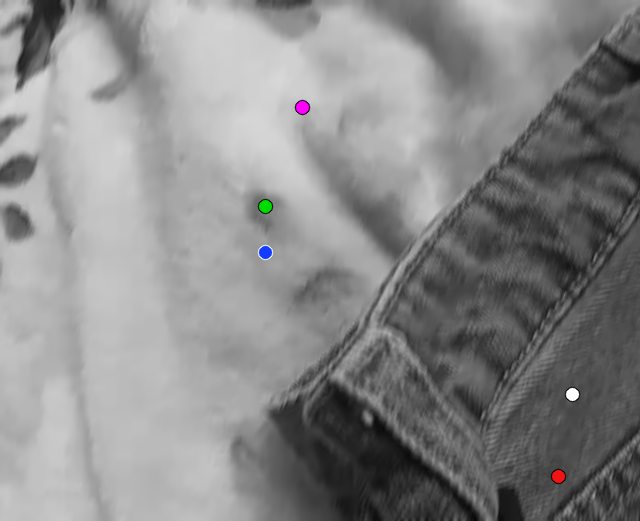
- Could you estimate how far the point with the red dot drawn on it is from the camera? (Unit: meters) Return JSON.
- {"value_m": 0.121}
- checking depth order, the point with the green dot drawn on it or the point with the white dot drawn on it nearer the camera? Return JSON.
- {"value": "point with the white dot drawn on it"}
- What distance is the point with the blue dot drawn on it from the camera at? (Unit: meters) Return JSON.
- {"value_m": 0.171}
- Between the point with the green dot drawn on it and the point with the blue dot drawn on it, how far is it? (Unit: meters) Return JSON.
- {"value_m": 0.015}
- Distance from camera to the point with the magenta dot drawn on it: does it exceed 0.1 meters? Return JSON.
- {"value": true}
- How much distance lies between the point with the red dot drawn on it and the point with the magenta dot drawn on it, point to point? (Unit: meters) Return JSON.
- {"value_m": 0.133}
